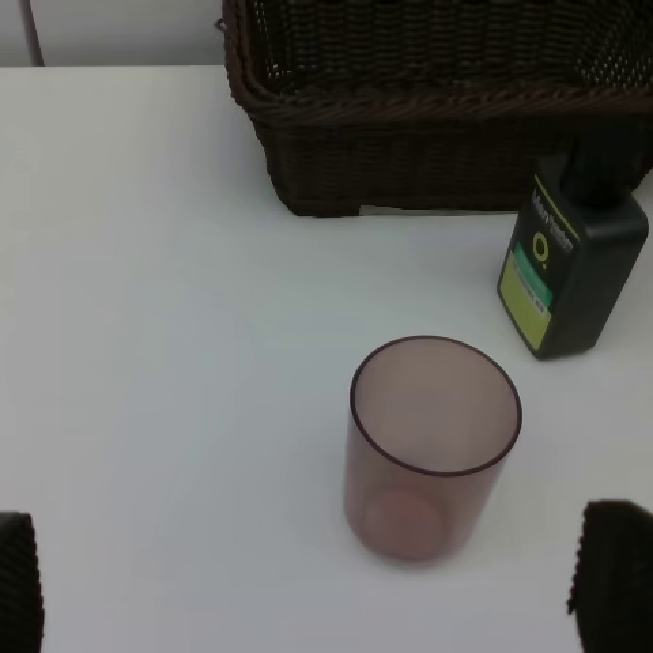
[request] Is the purplish cup at x=431, y=449 inside 0.45m of the manipulator's finger tips? Answer yes or no.
[reply] Yes.
